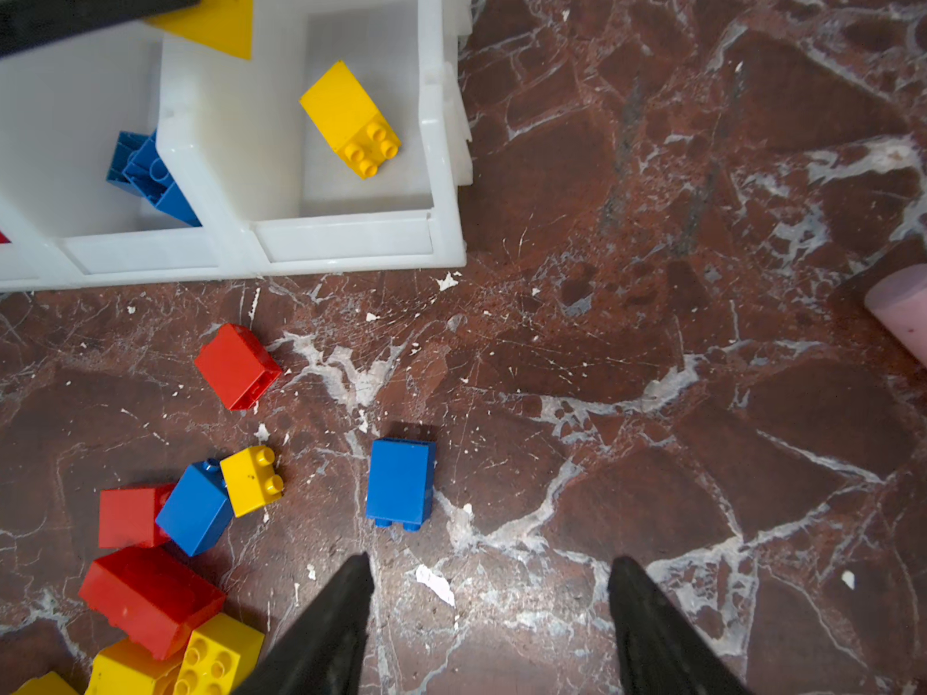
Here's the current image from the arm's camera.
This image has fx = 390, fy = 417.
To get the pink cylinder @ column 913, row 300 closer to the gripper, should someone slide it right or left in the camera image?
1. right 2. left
2
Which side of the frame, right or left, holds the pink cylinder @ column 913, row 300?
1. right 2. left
1
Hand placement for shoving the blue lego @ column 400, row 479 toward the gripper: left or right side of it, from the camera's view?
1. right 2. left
2
